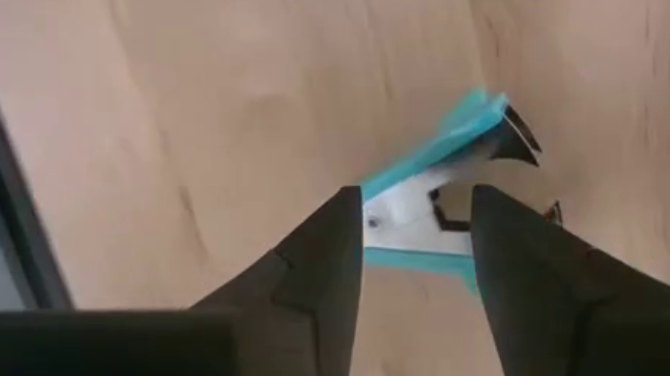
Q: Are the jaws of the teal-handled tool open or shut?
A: The tool's jaws are open.
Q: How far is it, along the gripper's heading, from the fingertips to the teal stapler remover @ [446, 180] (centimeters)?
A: About 1.3 centimetres.
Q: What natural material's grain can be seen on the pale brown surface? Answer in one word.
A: Wood
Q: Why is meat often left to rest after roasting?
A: Resting lets the meat hold on to more of its juices when it is cut.
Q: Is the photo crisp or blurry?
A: The photo is somewhat blurry.
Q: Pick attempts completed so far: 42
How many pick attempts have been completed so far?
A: 42 pick attempts
